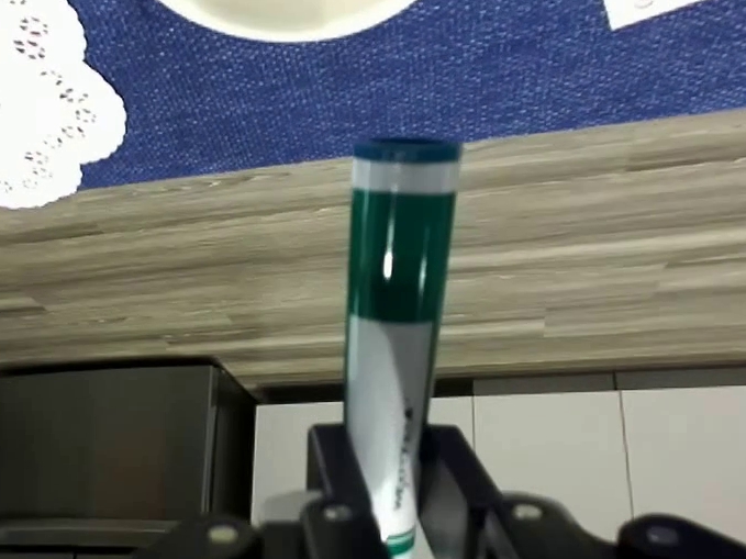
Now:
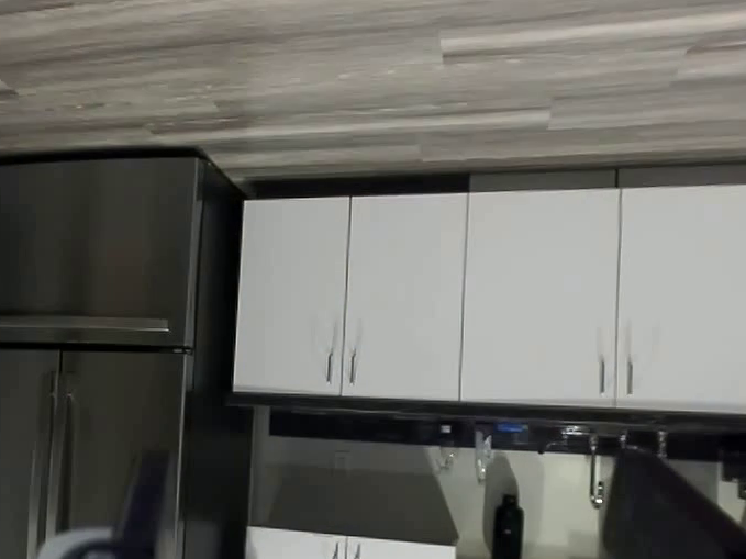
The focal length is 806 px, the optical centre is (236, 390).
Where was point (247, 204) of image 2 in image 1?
[260, 409]
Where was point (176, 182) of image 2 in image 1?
[191, 389]
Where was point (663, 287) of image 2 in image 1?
[673, 485]
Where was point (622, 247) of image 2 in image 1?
[627, 447]
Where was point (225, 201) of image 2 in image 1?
[239, 406]
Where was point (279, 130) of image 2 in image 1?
[289, 340]
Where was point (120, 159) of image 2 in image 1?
[137, 368]
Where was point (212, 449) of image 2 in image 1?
out of view
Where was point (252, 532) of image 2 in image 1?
out of view
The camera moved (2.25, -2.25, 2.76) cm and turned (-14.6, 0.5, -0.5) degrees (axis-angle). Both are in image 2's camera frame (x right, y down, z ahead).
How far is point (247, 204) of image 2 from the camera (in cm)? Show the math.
In image 1: (260, 409)
Lens distortion: small
Corrected for the turn = (260, 409) rotated by (14.6, -0.5, 0.5) degrees = (254, 200)
Disparity in x = 254 - 247 = 7 px, too small to triangulate
Depth ≈ 316.2 cm
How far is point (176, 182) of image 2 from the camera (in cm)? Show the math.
In image 1: (191, 389)
Lens distortion: small
Corrected for the turn = (191, 389) rotated by (14.6, -0.5, 0.5) degrees = (183, 178)
Disparity in x = 183 - 176 = 7 px, too small to triangulate
Depth ≈ 282.9 cm
